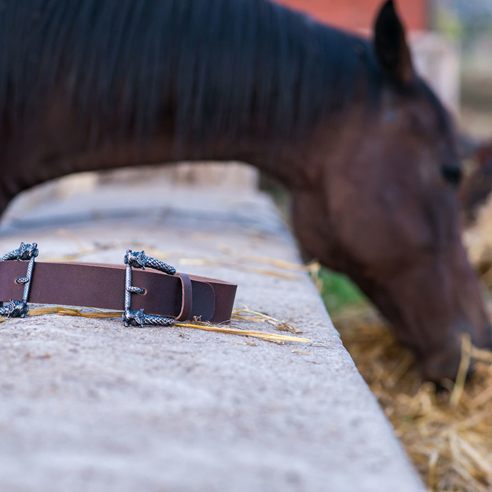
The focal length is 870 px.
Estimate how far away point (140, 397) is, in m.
0.59
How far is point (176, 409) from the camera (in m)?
0.58
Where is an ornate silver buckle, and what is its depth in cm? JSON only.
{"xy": [131, 289], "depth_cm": 74.8}
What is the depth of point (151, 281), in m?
0.76
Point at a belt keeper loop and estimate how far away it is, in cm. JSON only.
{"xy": [185, 298], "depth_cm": 75.0}
